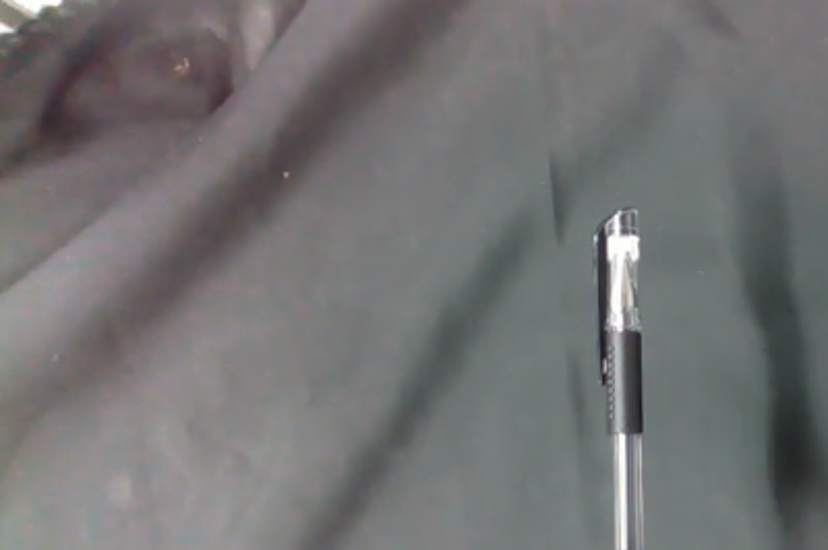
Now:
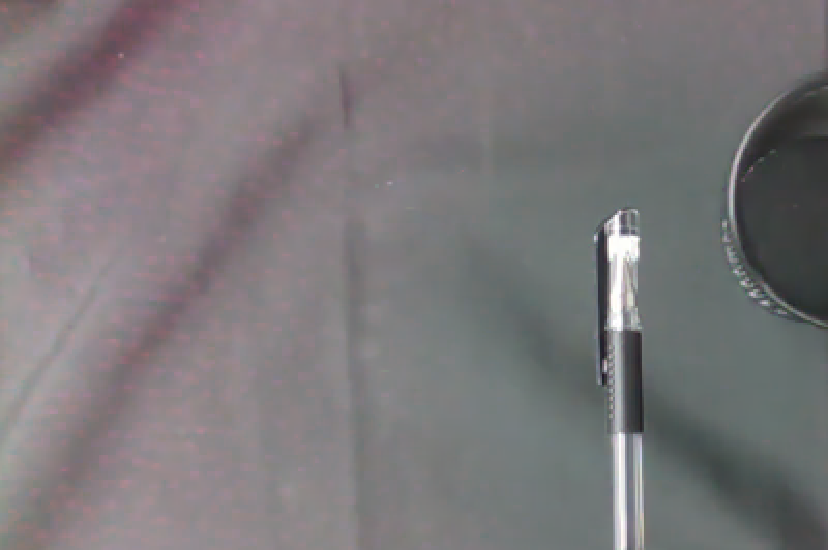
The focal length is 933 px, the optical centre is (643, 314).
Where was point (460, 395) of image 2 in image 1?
[728, 539]
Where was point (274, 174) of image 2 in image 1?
[480, 296]
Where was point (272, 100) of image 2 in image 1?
[470, 210]
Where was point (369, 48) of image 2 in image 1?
[579, 140]
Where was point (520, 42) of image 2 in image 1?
[753, 117]
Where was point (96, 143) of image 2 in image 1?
[264, 279]
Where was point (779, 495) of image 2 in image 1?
out of view
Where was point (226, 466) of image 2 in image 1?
out of view
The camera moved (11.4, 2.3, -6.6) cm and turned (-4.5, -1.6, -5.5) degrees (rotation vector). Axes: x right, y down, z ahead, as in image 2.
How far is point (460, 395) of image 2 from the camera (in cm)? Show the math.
Same point in image 1: (728, 539)
Lens distortion: small
With the camera's turn undone = (728, 539) rotated by (4.5, 1.6, 5.5) degrees = (735, 472)
Parallax in x = 735 − 460 = 275 px
Pixels from centre = 735 − 643 = 92 px
Depth = (focal length × move right − pixels from centre × move ahead) ÷ parallax = (933 × 11.4 − 92 × (-6.6)) ÷ 275 = (10636.2 − (-607.2)) ÷ 275 = 11243.4 ÷ 275 = 40.9 cm
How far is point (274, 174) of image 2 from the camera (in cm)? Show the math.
Same point in image 1: (480, 296)
Lens distortion: small
With the camera's turn undone = (480, 296) rotated by (4.5, 1.6, 5.5) degrees = (512, 208)
Parallax in x = 512 − 274 = 238 px
Pixels from centre = 512 − 643 = -131 px
Depth = (focal length × move right − pixels from centre × move ahead) ÷ parallax = (933 × 11.4 − (-131) × (-6.6)) ÷ 238 = (10636.2 − 864.6) ÷ 238 = 9771.6 ÷ 238 = 41.1 cm
